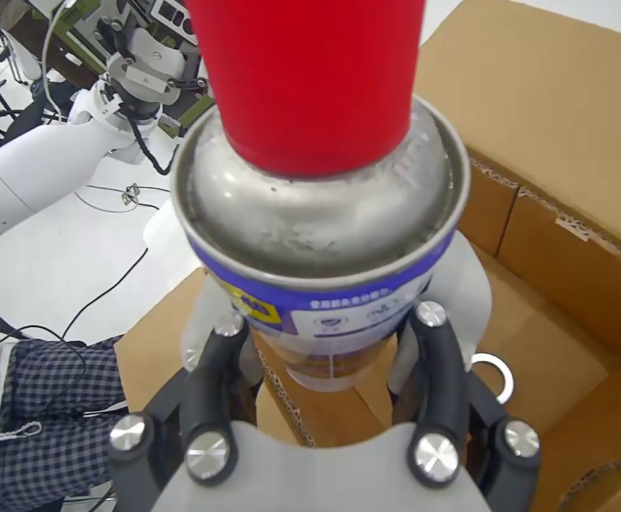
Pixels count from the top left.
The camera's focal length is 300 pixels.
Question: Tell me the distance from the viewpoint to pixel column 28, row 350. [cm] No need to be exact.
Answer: 72 centimetres

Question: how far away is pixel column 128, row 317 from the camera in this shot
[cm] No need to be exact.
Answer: 139 centimetres

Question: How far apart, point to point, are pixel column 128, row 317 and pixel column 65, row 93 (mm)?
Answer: 1972 millimetres

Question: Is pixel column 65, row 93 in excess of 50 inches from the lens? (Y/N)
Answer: Y

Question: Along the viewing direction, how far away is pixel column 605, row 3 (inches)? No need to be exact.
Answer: 39 inches

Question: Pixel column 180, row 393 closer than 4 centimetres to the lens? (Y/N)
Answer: N

